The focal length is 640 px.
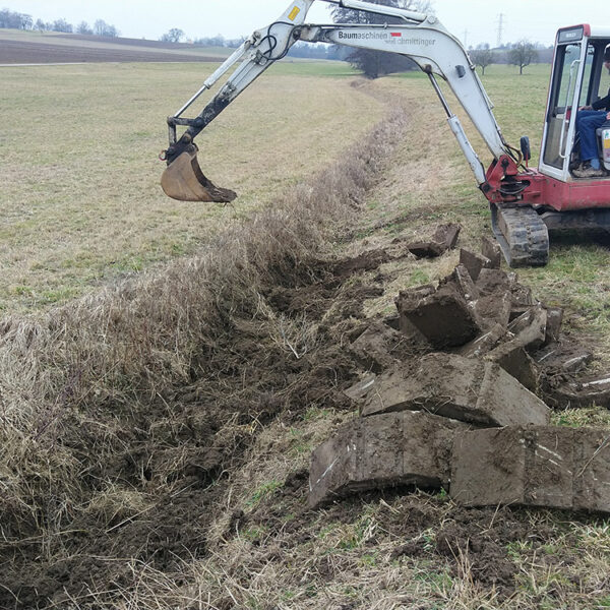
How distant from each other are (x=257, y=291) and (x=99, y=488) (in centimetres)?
360

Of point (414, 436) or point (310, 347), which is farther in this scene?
point (310, 347)

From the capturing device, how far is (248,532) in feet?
14.0

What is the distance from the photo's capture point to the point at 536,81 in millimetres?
47531

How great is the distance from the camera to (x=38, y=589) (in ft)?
13.6

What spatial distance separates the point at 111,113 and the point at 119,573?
32.0 meters

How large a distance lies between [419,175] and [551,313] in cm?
1042

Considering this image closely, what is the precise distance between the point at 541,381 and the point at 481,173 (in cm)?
553

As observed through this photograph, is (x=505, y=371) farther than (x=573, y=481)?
Yes

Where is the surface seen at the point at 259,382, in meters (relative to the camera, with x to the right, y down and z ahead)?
(-0.44, 0.76, 6.27)

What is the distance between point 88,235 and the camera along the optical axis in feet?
37.9

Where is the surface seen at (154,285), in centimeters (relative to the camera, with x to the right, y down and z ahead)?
(-177, -23, 755)

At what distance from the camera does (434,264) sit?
8.67 metres

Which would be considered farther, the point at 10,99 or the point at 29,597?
the point at 10,99

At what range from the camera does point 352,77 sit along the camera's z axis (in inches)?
2776

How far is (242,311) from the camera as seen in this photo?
783 centimetres

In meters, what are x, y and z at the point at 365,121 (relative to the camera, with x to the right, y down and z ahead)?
(2.74, -8.30, 29.09)

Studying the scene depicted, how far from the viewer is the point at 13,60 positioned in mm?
66000

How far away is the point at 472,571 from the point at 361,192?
11.9m

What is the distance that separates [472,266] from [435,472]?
3589 mm

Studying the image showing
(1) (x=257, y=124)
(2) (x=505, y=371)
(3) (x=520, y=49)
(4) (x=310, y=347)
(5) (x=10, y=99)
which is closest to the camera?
(2) (x=505, y=371)

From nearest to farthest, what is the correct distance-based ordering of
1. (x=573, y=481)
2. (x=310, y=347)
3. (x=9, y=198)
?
1. (x=573, y=481)
2. (x=310, y=347)
3. (x=9, y=198)

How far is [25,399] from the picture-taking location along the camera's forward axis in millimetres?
5336
